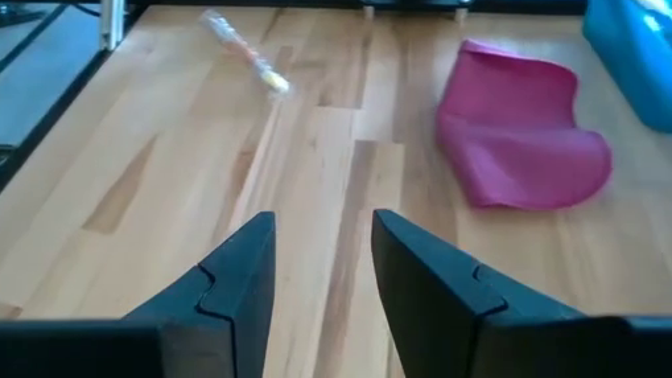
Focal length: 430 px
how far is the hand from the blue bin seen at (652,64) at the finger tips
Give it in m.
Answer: ~0.387m
